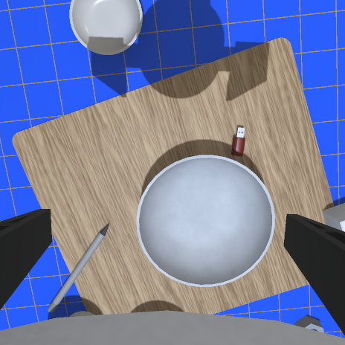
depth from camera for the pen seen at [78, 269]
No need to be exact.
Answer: About 16 inches from the camera.
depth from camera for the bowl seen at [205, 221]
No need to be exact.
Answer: About 16 inches from the camera.
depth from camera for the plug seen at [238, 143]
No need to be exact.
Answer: About 15 inches from the camera.
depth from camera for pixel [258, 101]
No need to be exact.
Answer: About 15 inches from the camera.
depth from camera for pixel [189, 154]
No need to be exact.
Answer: About 15 inches from the camera.
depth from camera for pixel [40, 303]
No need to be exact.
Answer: About 17 inches from the camera.
